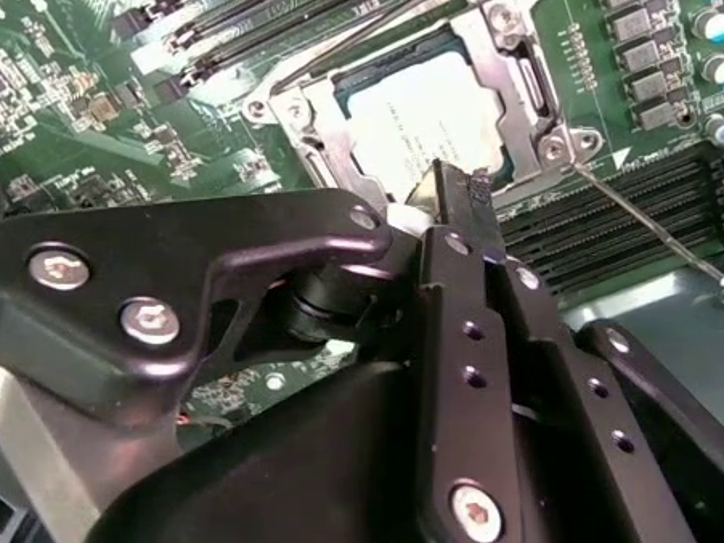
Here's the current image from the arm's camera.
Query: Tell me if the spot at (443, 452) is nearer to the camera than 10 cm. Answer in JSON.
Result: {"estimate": true}
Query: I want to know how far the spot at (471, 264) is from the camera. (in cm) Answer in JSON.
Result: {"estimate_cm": 11.4}
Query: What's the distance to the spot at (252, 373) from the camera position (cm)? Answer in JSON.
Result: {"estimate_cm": 26.4}
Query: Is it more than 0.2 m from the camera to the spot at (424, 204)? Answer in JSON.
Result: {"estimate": false}
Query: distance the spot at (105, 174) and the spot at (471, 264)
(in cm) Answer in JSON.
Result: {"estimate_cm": 15.3}
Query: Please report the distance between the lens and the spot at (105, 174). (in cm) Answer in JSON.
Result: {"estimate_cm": 21.9}
